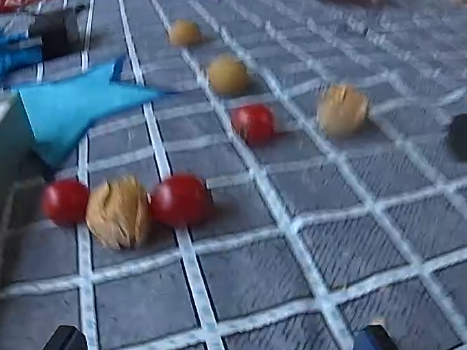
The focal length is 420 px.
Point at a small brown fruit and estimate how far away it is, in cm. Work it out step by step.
Location: (117, 216)
Opposite edges: (114, 181), (121, 248)
Size in pixels = √((121 − 114)² + (248 − 181)²) = 67 px
True size ≈ 2.7 cm
Distance = focal length × true size ÷ size in pixels = 420 × 2.7 ÷ 67 = 16.9 cm
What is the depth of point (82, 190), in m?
0.182
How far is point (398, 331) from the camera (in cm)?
13.2
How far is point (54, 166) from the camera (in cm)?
22.3
